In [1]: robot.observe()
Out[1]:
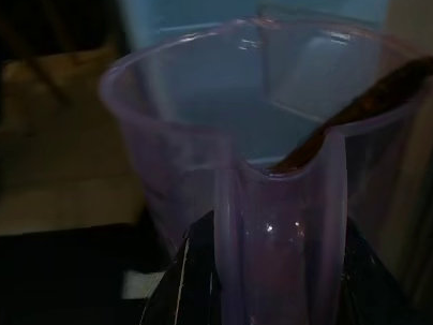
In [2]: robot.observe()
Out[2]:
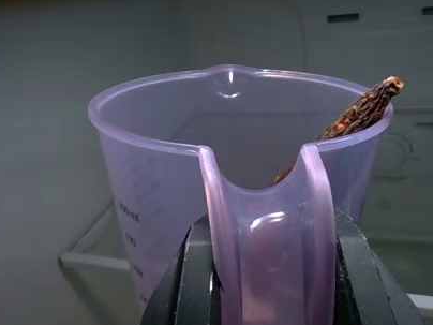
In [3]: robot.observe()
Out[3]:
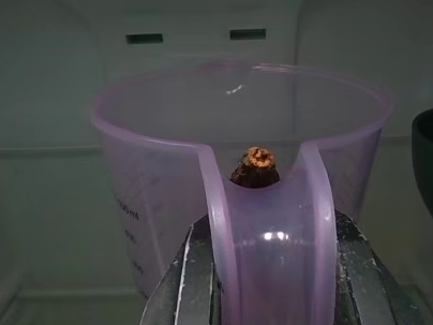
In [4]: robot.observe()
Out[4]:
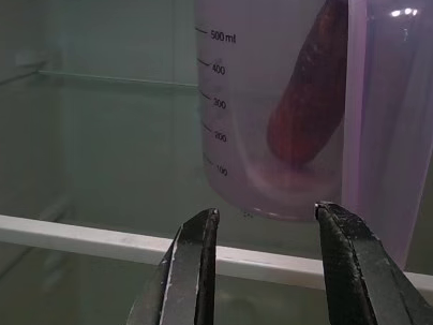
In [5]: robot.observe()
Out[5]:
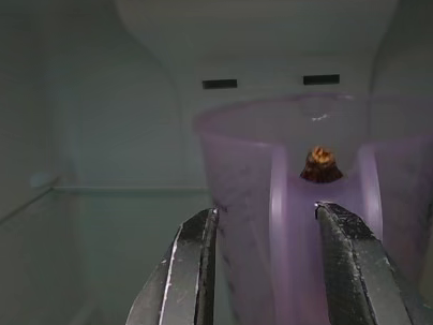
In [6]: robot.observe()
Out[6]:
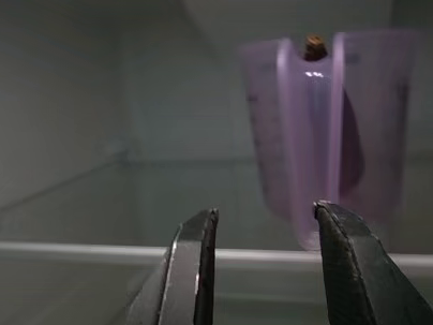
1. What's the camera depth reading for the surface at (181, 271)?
3.1 inches
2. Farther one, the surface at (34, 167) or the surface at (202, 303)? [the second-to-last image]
The surface at (34, 167)
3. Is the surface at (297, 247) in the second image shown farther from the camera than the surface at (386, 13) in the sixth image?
Nope
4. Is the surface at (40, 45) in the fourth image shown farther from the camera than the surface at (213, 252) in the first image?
Yep
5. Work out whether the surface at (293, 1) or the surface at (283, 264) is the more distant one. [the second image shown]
The surface at (293, 1)
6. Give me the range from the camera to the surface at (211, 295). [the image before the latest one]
3.2 inches
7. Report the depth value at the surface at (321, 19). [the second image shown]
16.5 inches
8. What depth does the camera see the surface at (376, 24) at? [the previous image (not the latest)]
11.4 inches
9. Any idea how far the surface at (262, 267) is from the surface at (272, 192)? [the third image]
0.7 inches
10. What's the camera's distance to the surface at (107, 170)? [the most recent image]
19.2 inches
